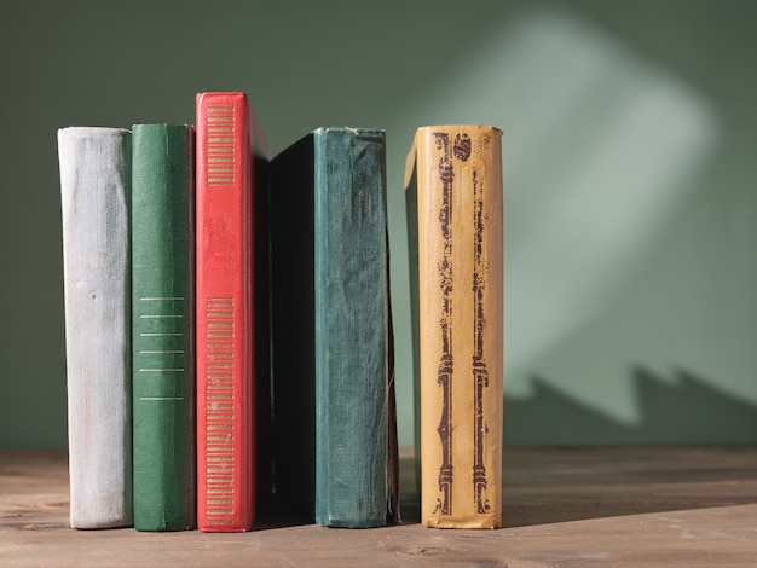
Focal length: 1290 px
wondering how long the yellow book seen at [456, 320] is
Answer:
0.204 m
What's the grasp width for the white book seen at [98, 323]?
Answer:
0.032 m
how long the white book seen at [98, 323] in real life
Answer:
0.203 m
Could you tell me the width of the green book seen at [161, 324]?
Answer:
0.030 m
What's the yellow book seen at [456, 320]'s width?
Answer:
0.044 m
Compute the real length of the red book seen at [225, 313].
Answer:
0.221 m
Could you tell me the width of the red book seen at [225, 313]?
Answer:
0.028 m
